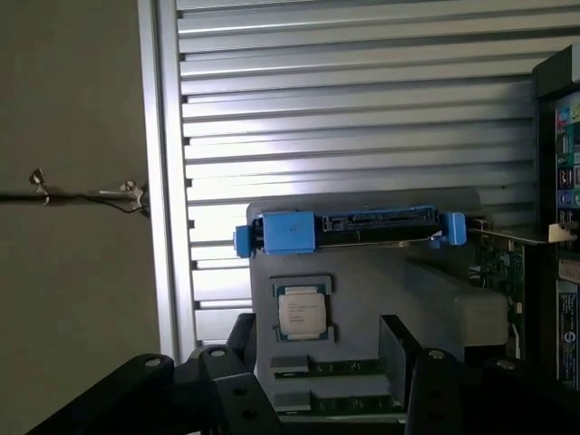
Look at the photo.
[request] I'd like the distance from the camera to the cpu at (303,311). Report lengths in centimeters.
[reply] 31.5
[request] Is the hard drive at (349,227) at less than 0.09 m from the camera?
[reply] no
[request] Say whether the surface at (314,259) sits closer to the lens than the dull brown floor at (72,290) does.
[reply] yes
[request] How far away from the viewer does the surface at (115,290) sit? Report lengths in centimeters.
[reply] 119.8
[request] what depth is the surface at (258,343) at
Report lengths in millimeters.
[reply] 331
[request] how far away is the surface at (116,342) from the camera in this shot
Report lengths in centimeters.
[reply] 120.6
